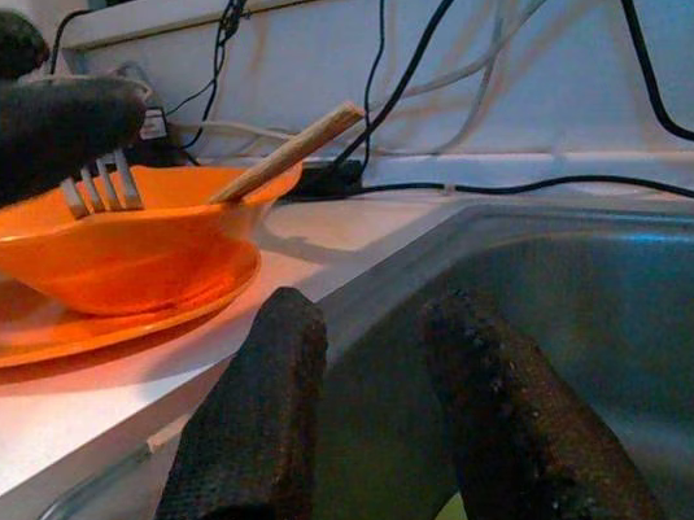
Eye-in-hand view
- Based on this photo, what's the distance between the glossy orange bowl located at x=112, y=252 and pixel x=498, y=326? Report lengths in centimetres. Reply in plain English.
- ~18.5 centimetres
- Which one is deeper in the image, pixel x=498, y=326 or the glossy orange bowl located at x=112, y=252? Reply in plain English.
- The glossy orange bowl located at x=112, y=252 is the farther one.
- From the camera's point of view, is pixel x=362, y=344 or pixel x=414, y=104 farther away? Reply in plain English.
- pixel x=414, y=104
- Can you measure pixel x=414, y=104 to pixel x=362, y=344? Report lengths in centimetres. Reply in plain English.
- It's about 31.9 centimetres.
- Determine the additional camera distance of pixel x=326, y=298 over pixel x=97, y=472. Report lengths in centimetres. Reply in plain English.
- Looks like 13.0 centimetres.
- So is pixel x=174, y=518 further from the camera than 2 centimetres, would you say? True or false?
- true
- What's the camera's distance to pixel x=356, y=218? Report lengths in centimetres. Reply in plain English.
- About 45.7 centimetres from the camera.
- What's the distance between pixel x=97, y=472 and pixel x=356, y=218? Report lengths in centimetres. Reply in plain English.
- The distance is about 32.6 centimetres.
